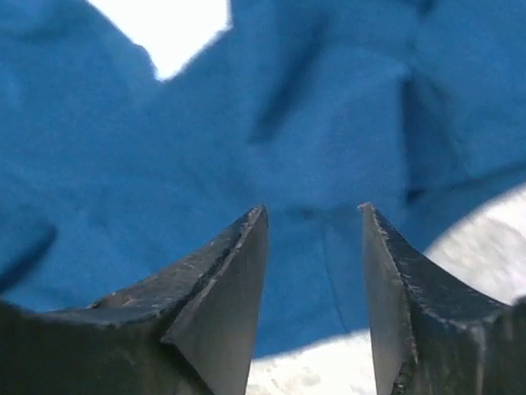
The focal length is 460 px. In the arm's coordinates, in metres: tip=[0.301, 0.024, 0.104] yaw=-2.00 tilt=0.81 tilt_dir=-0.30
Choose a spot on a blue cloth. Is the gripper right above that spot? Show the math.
Blue cloth: pixel (421, 58)
Going straight down, the gripper lands at: (345, 185)
Gap right in the image: about 0.037 m
Gap up in the image: about 0.062 m
Image right, in the arm's axes = (cos(yaw), sin(yaw)) = (cos(-2.00), sin(-2.00)) = (-0.416, -0.909)
Image up, in the arm's axes = (-sin(yaw), cos(yaw)) = (0.909, -0.416)
Move = gap right * image right + gap up * image up = 0.037 * (-0.416, -0.909) + 0.062 * (0.909, -0.416) = (0.041, -0.059) m
Goal = tip + move = (0.301, 0.024) + (0.041, -0.059) = (0.342, -0.035) m
Distance to move = sqrt(0.041^2 + (-0.059)^2) = 0.072 m
Lined up (within 0.02 m)? 0.072 >= 0.02, so no
